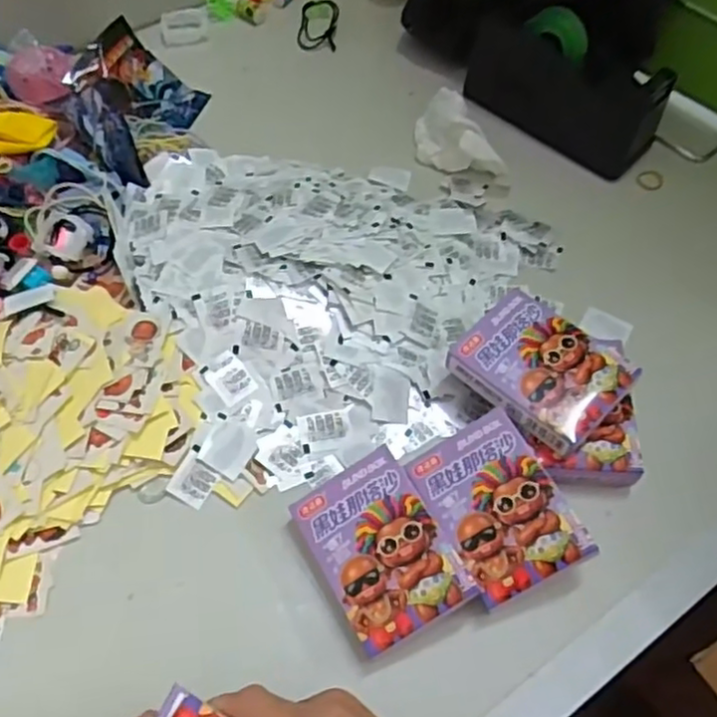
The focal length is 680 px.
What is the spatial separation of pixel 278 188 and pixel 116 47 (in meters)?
0.193

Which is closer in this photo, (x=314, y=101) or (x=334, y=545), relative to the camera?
(x=334, y=545)

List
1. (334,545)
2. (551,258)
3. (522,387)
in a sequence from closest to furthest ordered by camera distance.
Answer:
(334,545) → (522,387) → (551,258)

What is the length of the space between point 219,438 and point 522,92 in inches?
14.30

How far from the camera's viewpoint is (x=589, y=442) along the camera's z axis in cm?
39.5

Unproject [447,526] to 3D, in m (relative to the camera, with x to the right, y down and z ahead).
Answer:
(0.049, 0.092, 0.369)

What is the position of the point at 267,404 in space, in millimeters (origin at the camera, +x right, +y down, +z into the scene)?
(-57, 29, 417)

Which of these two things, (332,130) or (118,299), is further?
(332,130)

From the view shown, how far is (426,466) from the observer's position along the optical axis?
0.386 meters

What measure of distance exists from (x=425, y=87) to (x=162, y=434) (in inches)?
14.95

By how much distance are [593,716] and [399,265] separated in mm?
761

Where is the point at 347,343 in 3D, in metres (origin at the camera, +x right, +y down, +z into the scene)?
(-0.007, -0.009, 0.427)

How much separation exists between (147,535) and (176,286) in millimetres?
159

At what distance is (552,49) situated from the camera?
52.5 centimetres

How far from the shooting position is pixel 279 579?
37.3cm

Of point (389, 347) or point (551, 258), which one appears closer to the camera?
point (389, 347)

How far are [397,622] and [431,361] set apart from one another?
168mm

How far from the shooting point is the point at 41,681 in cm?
34.0

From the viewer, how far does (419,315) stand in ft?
1.468

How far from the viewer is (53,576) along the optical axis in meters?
0.362

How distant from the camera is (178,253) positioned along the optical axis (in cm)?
45.3

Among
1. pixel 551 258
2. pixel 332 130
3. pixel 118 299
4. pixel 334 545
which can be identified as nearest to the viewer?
pixel 334 545

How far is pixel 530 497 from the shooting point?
36.4 cm
